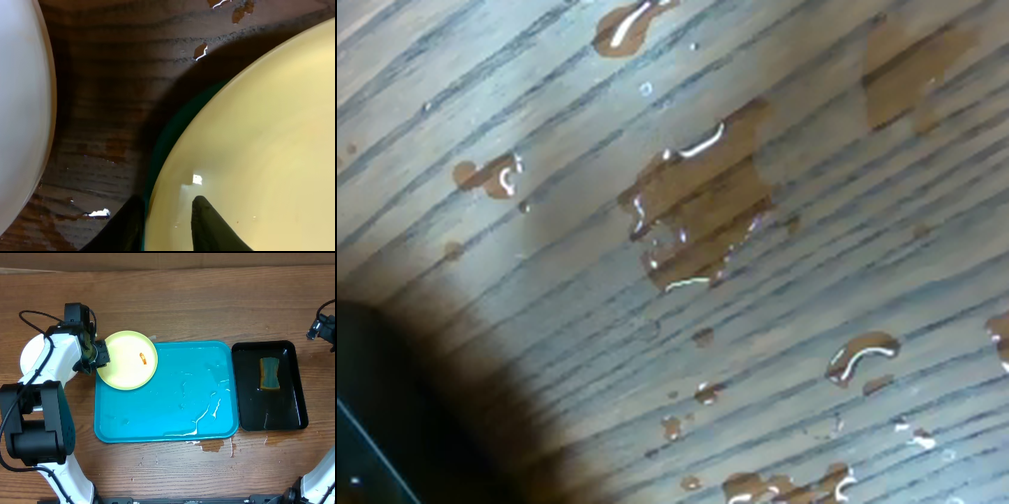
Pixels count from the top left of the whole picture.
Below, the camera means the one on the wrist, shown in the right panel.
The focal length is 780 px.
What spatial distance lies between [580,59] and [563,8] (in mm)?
11

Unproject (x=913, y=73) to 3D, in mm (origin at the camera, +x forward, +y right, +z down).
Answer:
(167, 51, -38)

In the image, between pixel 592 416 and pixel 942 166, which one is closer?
pixel 942 166

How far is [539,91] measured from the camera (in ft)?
0.57

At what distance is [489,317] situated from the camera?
7.47 inches

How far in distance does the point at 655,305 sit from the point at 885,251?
0.05m

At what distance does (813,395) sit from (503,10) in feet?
0.38

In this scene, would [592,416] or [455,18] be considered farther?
[592,416]

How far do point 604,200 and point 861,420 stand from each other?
82mm

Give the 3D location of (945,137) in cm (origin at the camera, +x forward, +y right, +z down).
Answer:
(17.1, 5.8, -2.5)

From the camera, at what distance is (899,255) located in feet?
0.59

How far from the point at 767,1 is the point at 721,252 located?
5.6cm

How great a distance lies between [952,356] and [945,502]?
4.0 centimetres

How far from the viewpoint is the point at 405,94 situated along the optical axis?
174 mm

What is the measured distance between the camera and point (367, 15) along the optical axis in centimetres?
16.9

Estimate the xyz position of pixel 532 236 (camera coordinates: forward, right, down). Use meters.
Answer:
(0.183, -0.033, -0.004)

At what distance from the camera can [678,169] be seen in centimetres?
17.6

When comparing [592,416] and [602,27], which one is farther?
[592,416]

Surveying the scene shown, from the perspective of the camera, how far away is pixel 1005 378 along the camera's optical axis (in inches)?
7.34

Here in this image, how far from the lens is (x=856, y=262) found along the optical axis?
0.18m

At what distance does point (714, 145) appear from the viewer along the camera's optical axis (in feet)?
0.57
